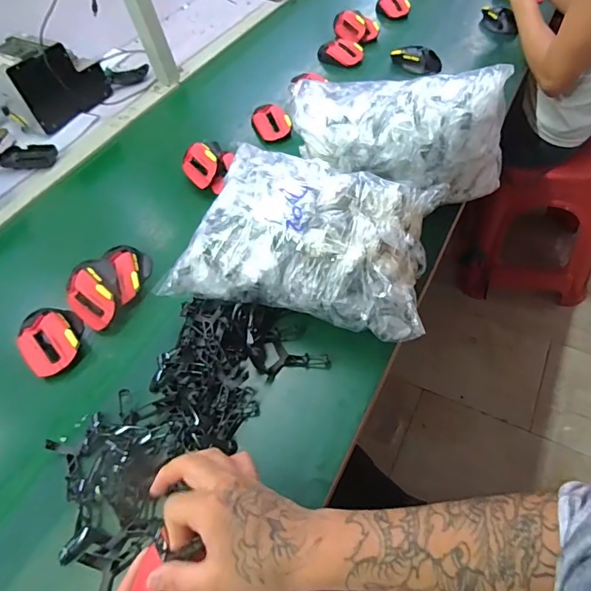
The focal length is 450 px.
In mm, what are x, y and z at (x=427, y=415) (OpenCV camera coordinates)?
(359, 321, 1219)

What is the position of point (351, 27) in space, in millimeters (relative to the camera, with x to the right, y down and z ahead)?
(130, -618, 986)

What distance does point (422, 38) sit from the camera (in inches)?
40.38

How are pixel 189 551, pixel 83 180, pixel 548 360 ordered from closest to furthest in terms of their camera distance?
1. pixel 189 551
2. pixel 83 180
3. pixel 548 360

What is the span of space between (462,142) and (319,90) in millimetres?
237

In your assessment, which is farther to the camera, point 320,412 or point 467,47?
point 467,47

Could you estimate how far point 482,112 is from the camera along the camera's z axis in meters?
0.53

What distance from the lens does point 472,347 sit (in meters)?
1.29

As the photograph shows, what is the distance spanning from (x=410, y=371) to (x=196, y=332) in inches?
32.07

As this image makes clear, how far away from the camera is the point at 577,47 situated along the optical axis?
0.75 metres

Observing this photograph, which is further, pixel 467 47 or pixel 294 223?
pixel 467 47

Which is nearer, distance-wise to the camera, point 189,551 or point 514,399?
point 189,551

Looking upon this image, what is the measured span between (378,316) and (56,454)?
39.3 centimetres

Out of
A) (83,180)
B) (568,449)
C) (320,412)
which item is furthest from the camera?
(568,449)

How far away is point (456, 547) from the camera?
0.36 meters

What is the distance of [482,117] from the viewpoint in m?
0.53

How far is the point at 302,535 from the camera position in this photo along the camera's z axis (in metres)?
0.39

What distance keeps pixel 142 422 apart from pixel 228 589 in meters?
0.24

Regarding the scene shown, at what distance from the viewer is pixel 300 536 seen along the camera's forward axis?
1.266ft

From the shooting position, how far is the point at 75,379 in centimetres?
63.4

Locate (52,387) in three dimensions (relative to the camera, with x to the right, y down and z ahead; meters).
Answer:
(-0.305, 0.114, 0.632)

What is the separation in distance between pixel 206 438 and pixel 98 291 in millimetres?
253

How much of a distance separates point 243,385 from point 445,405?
0.83 metres
